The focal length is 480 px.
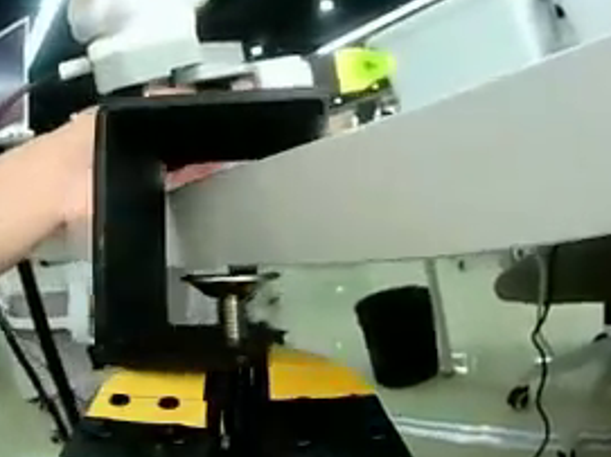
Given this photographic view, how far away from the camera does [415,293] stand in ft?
5.065

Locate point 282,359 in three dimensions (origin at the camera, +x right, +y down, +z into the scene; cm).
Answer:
(-0.4, 3.0, 10.5)

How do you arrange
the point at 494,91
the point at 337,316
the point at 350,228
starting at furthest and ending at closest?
1. the point at 337,316
2. the point at 350,228
3. the point at 494,91

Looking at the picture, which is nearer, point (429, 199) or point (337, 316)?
point (429, 199)

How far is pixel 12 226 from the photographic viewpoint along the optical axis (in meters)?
0.233

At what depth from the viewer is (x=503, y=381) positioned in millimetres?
1279

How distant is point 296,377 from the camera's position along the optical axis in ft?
0.320

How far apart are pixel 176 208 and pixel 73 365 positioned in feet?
5.624

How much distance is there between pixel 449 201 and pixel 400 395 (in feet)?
4.891

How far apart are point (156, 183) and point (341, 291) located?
2681 mm

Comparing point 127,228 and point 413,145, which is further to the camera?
point 127,228

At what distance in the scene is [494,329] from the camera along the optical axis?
1655mm

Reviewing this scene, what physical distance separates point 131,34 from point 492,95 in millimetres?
256

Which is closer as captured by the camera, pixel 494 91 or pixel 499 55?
pixel 494 91

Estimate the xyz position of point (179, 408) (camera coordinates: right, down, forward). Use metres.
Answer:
(-0.023, 0.036, 0.085)

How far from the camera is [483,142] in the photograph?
68 millimetres

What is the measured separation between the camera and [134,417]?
8.0 cm

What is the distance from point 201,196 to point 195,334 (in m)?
0.038

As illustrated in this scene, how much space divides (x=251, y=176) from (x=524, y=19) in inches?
36.87

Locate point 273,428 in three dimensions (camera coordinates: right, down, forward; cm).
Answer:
(-0.5, 3.7, 8.1)

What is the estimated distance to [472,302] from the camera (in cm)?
198.5

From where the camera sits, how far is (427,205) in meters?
0.078

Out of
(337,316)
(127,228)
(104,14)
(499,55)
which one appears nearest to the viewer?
(127,228)
